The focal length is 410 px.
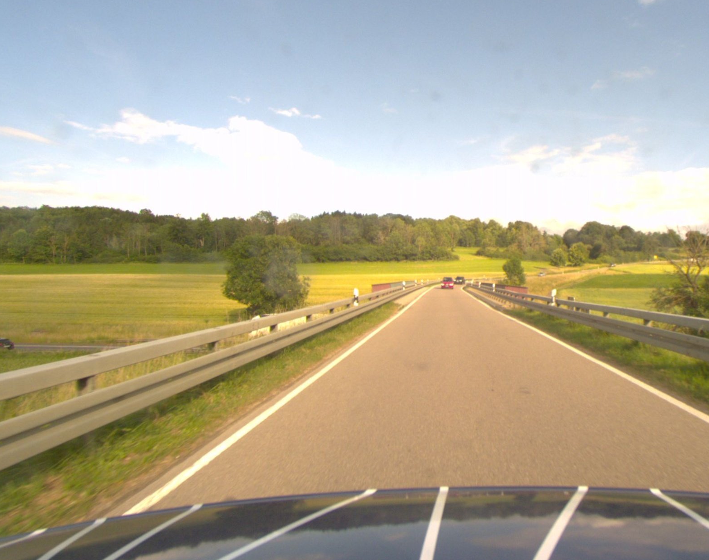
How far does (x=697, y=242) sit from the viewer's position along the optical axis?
1576 cm

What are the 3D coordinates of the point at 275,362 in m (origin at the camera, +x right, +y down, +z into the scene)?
(-1.29, 1.46, 7.82)

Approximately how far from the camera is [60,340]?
5876cm

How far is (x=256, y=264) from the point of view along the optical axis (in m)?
60.6

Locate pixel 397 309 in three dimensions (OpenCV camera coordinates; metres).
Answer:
(2.33, 1.50, 20.56)

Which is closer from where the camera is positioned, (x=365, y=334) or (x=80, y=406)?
(x=80, y=406)

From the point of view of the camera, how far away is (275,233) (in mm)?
61798

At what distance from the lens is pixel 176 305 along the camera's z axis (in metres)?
88.2

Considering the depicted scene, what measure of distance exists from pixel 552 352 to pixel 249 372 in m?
8.03

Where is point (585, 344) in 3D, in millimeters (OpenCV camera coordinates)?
(5626, 1575, 9034)

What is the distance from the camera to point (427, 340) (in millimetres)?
11044

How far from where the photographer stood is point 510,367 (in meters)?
8.95

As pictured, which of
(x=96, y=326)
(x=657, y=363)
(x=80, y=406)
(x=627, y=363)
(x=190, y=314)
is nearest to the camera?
(x=80, y=406)

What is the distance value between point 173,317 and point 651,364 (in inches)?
3071

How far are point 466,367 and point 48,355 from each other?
4486 centimetres

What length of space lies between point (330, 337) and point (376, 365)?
324 cm

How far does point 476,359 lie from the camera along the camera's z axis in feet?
33.1

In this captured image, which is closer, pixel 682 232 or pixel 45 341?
pixel 682 232

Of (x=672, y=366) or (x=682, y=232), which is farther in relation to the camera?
(x=682, y=232)

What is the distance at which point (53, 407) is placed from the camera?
3856mm

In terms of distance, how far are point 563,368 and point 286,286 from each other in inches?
2039

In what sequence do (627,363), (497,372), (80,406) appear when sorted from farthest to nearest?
(497,372) → (627,363) → (80,406)

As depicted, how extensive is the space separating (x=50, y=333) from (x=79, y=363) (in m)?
27.5
